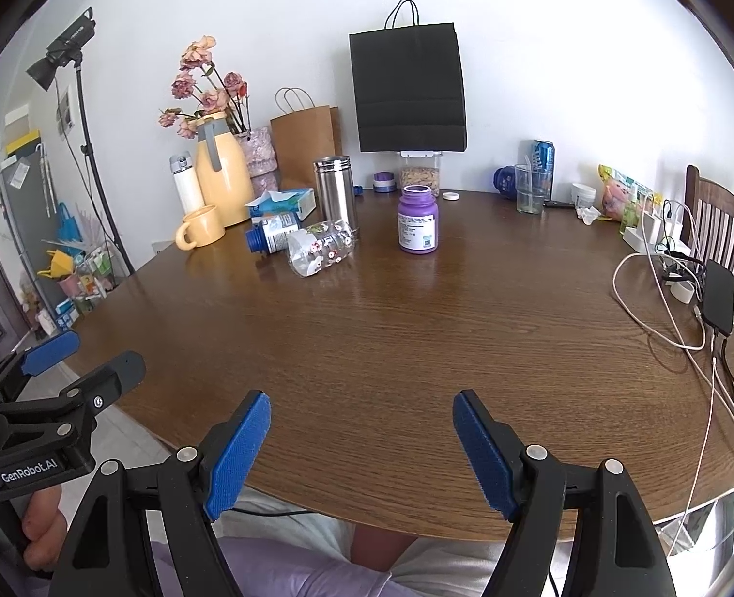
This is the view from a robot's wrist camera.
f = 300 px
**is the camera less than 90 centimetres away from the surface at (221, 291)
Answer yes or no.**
yes

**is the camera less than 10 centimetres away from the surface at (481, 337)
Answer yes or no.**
no

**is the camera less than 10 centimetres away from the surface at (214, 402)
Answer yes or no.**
no

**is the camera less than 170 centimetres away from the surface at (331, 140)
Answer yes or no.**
yes

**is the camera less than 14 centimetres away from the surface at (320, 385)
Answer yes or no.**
no

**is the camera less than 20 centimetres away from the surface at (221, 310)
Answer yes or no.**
no

